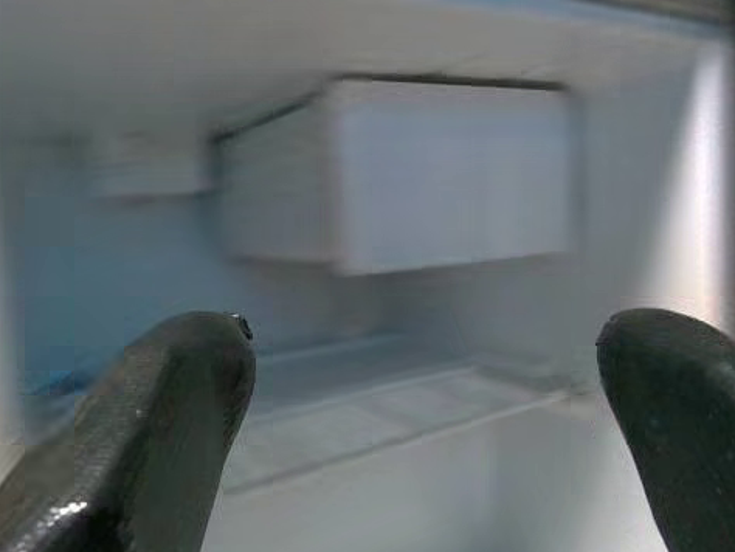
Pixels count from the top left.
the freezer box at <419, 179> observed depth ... 0.338 m
